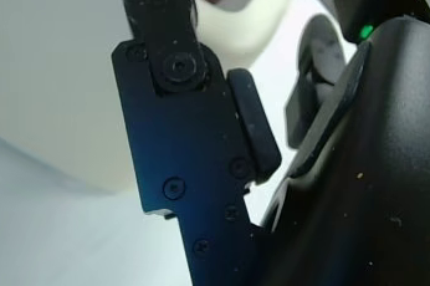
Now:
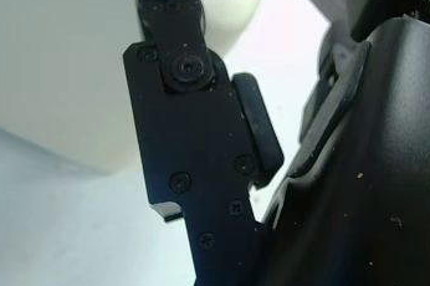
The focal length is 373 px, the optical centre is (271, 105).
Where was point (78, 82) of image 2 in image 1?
[81, 100]
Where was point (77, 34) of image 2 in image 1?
[82, 50]
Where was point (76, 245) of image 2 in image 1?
[70, 269]
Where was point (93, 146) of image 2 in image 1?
[95, 165]
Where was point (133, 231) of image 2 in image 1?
[131, 256]
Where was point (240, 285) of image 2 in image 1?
on the gripper
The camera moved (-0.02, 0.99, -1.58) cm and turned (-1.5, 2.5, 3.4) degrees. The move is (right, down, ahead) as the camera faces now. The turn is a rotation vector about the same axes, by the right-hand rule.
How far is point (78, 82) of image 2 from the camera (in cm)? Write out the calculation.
Match in image 1: (81, 100)
Lens distortion: small
With the camera's turn undone = (81, 100) rotated by (1.5, -2.5, -3.4) degrees = (60, 102)
Shift in y = 102 - 82 = 20 px
Pixels from centre = 102 - 105 = -3 px
Depth = (focal length · move down - pixels from centre · move ahead) / shift = (373 · 0.99 - (-3) · (-1.58)) / 20 = (369.27 - 4.74) / 20 = 364.53 / 20 = 18.2 cm
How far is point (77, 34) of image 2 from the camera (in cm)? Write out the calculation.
Match in image 1: (82, 50)
Lens distortion: small
With the camera's turn undone = (82, 50) rotated by (1.5, -2.5, -3.4) degrees = (57, 51)
Shift in x = 57 - 77 = -20 px
Pixels from centre = 57 - 271 = -214 px
Depth = (focal length · move right - pixels from centre · move ahead) / shift = (373 · (-0.02) - (-214) · (-1.58)) / (-20) = (-7.46 - 338.12) / (-20) = -345.58 / (-20) = 17.3 cm
